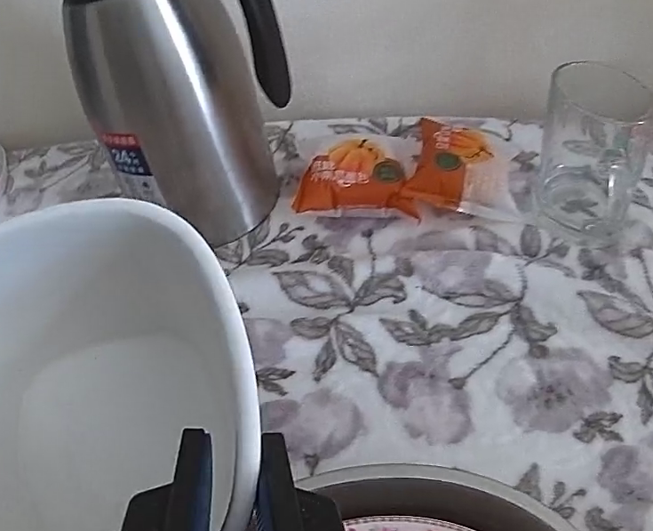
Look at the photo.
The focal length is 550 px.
* **the spot at x=388, y=105 z distance from camera:** 55cm
* **spatial distance the spot at x=193, y=485 to the spot at x=217, y=64:** 32cm
* **camera depth of the spot at x=370, y=349:** 35cm
* **the spot at x=492, y=367 depth (from camera):** 33cm
* **straight-line distance the spot at x=492, y=367 to the spot at x=493, y=164:** 16cm
